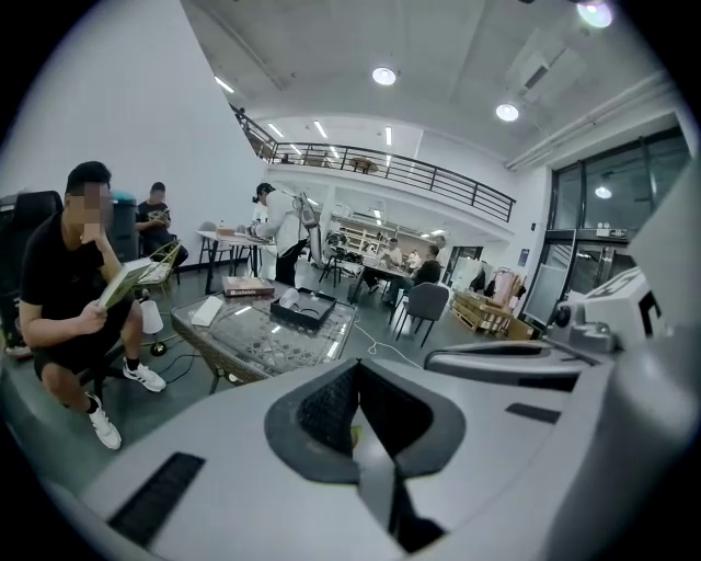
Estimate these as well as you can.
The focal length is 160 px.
<question>Measure the straight-line distance from the spot at x=395, y=268 to the spot at x=463, y=142. I need it in meters. Leave out the unit.</question>
<answer>4.58</answer>
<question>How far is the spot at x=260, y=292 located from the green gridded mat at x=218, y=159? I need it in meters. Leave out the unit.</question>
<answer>green gridded mat not found</answer>
<question>What depth would a depth sensor at the camera report for the spot at x=338, y=130? I need it in meters. Leave out the unit.</question>
<answer>4.29</answer>
<question>Depth estimate for the tray, please. I need it in meters. Leave out the unit.</question>
<answer>0.69</answer>
